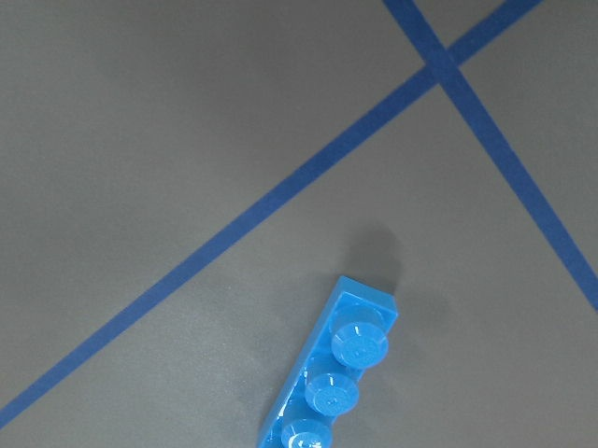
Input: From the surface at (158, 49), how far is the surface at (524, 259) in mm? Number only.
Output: 209
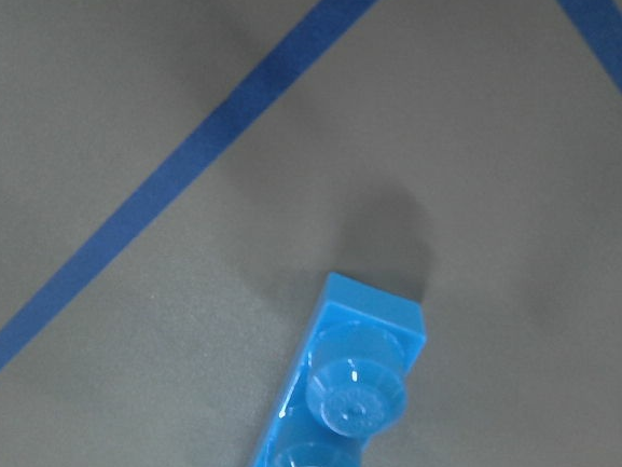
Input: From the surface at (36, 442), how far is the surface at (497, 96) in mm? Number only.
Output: 218
